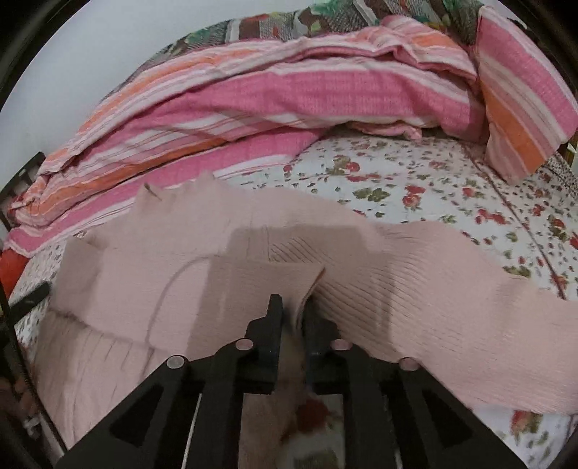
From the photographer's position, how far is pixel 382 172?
22.9cm

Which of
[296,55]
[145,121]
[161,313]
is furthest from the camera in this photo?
[145,121]

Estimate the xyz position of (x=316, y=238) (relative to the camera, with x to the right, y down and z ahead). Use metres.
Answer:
(0.016, -0.005, 0.157)

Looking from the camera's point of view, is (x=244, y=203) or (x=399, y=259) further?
(x=244, y=203)

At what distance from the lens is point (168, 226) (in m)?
0.213

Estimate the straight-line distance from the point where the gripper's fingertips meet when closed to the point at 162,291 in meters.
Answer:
0.103

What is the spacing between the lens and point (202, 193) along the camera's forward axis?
9.52 inches

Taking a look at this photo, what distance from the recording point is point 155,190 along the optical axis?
0.903 feet

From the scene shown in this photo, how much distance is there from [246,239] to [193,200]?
0.110 m

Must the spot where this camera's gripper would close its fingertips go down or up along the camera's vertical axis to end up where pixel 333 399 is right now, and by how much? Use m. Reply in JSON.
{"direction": "down", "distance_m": 0.038}

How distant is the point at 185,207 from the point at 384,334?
0.761 ft

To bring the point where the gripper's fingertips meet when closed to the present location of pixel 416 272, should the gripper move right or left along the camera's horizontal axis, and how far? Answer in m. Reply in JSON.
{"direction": "right", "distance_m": 0.067}

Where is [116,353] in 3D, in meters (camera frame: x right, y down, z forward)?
(-0.139, 0.085, 0.119)

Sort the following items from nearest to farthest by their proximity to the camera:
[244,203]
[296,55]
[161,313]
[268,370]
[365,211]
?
[268,370] → [161,313] → [365,211] → [244,203] → [296,55]

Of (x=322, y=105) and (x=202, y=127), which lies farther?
(x=202, y=127)

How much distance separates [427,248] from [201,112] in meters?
0.329

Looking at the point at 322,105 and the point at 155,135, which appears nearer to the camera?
the point at 322,105

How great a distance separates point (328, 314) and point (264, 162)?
0.752ft

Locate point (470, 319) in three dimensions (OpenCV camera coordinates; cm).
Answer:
(10.0, 4.2, 9.1)

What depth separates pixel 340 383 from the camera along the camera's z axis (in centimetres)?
6.4

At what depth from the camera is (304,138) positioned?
303 millimetres

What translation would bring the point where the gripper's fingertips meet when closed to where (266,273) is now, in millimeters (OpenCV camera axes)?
(-18, -20, 5)

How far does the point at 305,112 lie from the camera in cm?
26.1

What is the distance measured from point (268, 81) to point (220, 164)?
13.7cm

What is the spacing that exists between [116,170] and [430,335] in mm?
513

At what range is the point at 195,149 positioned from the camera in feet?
1.041

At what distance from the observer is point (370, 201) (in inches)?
7.66
